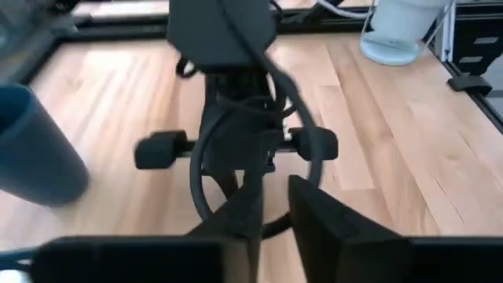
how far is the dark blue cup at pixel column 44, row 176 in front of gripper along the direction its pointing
Around 116 mm forward.

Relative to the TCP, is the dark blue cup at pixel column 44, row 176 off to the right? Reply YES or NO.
NO

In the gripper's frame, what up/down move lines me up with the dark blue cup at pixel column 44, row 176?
Move 55 mm down.

